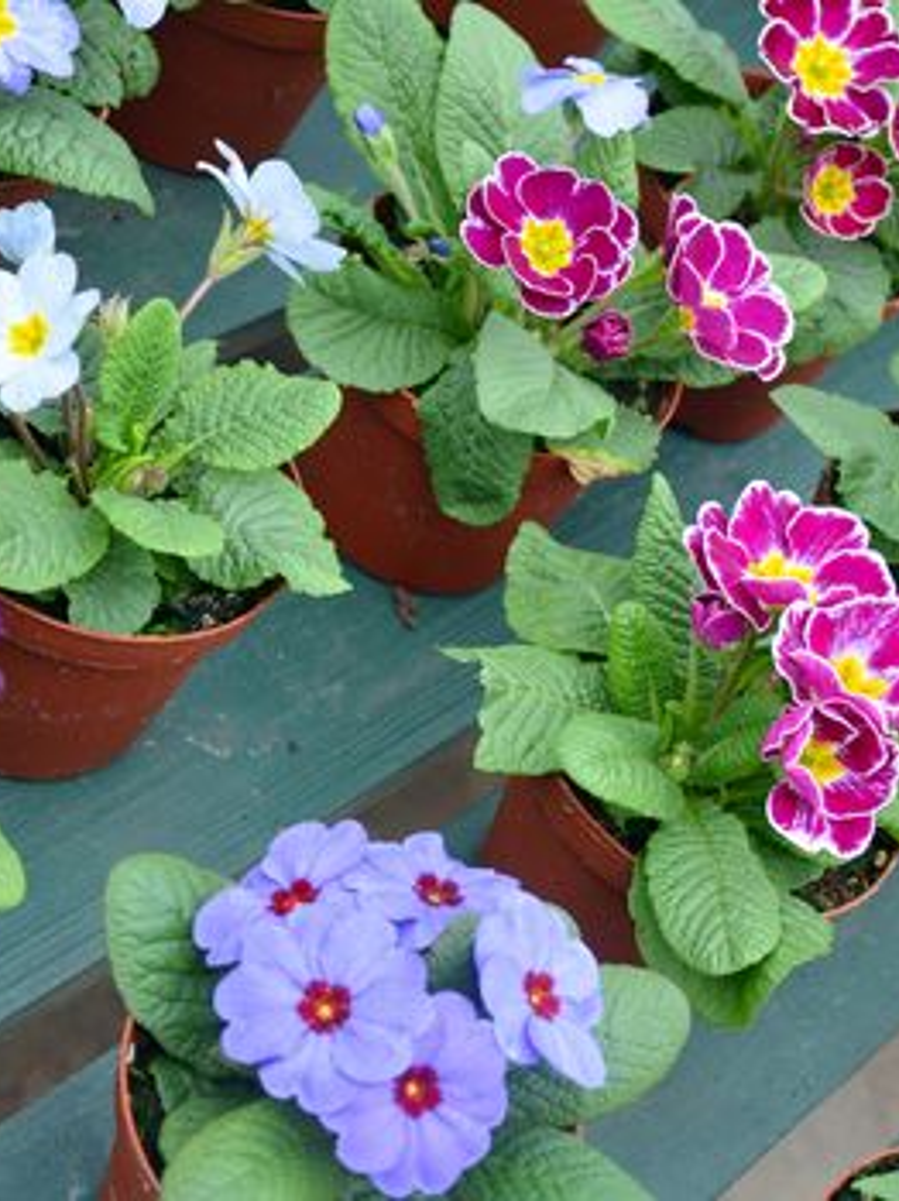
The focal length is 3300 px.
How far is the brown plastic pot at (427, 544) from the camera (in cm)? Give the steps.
Edges: (342, 395), (582, 492)
Real size ≈ 5.8 cm
Size in the image = √((582 − 342)² + (492 − 395)²) = 259 px
Distance = focal length × real size ÷ size in the image = 3300 × 5.8 ÷ 259 = 73.9 cm
